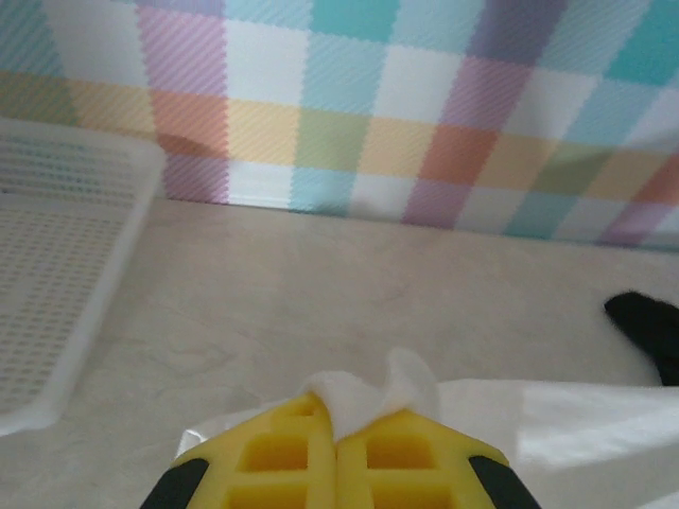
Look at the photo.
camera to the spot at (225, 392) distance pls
42.2 cm
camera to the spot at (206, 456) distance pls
6.4 cm
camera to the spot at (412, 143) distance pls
54.5 cm
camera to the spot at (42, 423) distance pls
36.6 cm
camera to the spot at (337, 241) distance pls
59.0 cm
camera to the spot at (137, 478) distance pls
36.0 cm
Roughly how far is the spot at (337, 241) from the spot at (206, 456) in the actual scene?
52.9 cm
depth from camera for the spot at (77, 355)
31.8 cm
